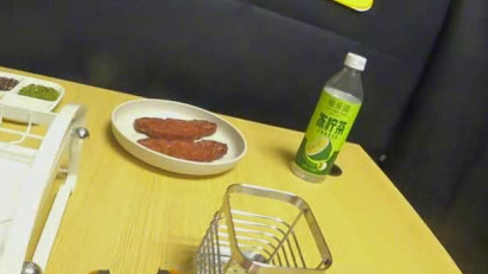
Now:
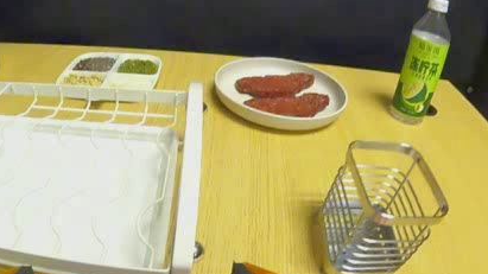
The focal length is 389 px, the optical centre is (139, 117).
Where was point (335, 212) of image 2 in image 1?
[209, 258]
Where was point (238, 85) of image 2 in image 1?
[135, 124]
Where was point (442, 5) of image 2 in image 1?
[359, 62]
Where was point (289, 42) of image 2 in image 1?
[198, 89]
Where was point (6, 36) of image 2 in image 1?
out of view
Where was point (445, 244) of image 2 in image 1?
out of view
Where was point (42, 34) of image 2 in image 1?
out of view
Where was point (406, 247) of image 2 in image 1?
out of view
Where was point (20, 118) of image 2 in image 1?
out of view
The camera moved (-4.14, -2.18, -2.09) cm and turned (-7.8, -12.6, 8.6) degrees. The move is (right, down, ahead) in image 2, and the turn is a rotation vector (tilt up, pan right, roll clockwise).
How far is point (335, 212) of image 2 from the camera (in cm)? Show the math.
In image 1: (209, 258)
Lens distortion: too large to triangulate
Depth by eye ≈ 31.2 cm
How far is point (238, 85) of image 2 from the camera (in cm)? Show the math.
In image 1: (135, 124)
Lens distortion: too large to triangulate
Depth by eye ≈ 58.7 cm
